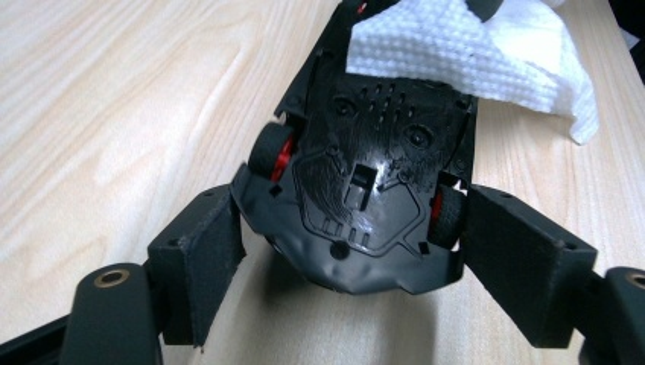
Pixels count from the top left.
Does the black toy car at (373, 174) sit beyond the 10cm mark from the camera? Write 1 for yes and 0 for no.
0
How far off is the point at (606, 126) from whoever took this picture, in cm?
It's about 17.0cm away.
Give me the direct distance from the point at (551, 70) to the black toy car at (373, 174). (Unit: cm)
They're about 10.2cm apart.
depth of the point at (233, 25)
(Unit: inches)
Somewhere near 7.2in.
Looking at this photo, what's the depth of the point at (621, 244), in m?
About 0.134m.
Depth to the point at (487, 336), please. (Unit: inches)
Roughly 4.3in from the viewpoint.
